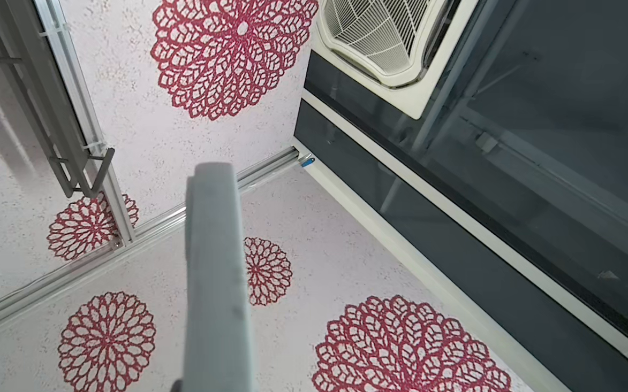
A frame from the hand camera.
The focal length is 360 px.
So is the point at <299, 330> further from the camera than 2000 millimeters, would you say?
no
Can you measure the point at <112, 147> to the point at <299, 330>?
around 524 millimeters
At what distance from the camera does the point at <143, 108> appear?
around 625 millimeters
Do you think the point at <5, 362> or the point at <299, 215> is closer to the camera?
the point at <5, 362>
